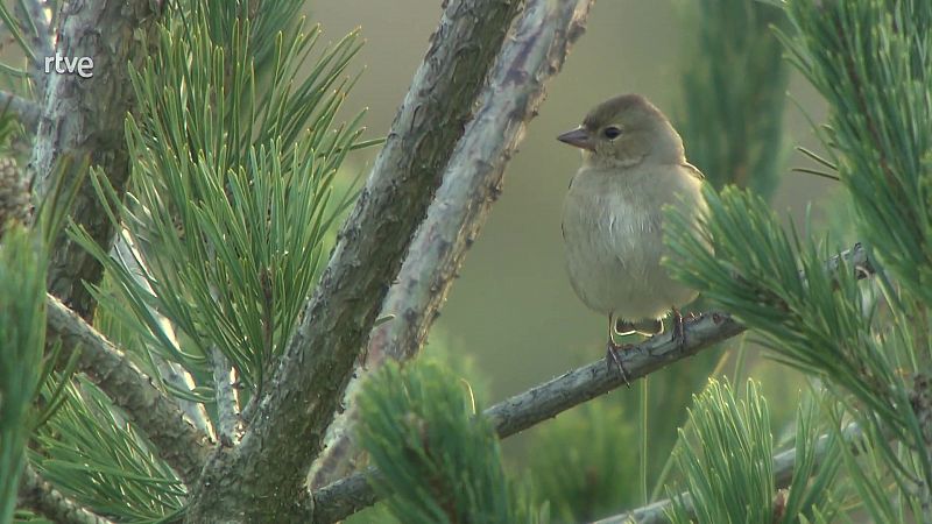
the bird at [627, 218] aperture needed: 5.8 cm
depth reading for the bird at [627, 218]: 74.1 cm
